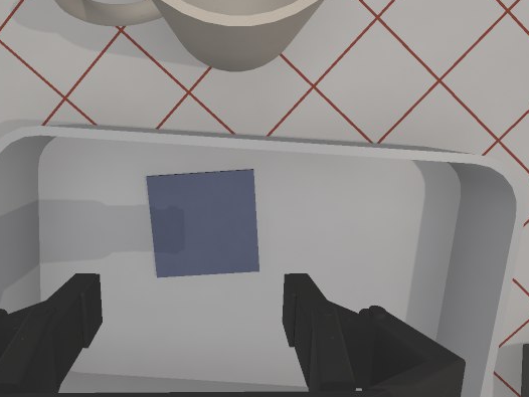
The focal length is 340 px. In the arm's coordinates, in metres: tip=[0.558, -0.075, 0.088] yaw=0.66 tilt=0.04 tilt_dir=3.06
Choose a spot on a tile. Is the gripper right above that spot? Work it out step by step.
Tile: at (203, 223)
Where the gripper would land: (208, 226)
Gap right in the image ≈ -0.002 m
Gap up in the image ≈ 0.002 m
Image right, in the arm's axes = (cos(yaw), sin(yaw)) = (cos(0.66), sin(0.66)) = (0.790, 0.613)
Image up, in the arm's axes = (-sin(yaw), cos(yaw)) = (-0.613, 0.790)
Move = gap right × image right + gap up × image up = -0.002 × (0.790, 0.613) + 0.002 × (-0.613, 0.790) = (-0.003, 0.000) m
Target = tip + move = (0.558, -0.075) + (-0.003, 0.000) = (0.555, -0.075) m
Length of the move = √((-0.003)² + 0.000²) = 0.003 m
Lined up (within 0.02 m)? 0.003 < 0.02, so yes
